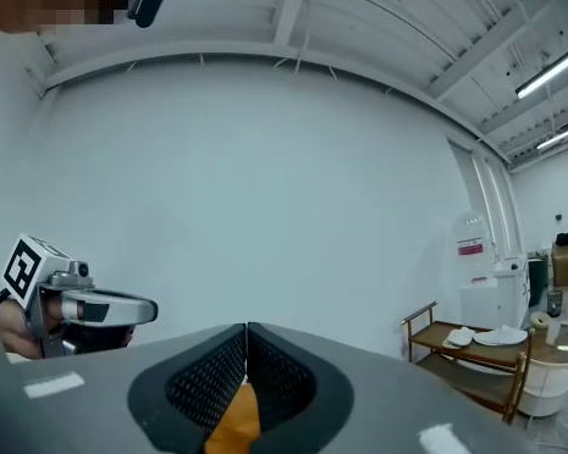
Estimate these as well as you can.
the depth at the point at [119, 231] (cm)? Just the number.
69.4
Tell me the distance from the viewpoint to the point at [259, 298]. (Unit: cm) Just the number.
83.1
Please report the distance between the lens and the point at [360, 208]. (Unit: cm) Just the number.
113.0
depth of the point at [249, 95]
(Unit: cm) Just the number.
110.9
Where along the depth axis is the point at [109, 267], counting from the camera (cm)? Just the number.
63.8
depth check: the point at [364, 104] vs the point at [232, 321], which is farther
point at [364, 104]
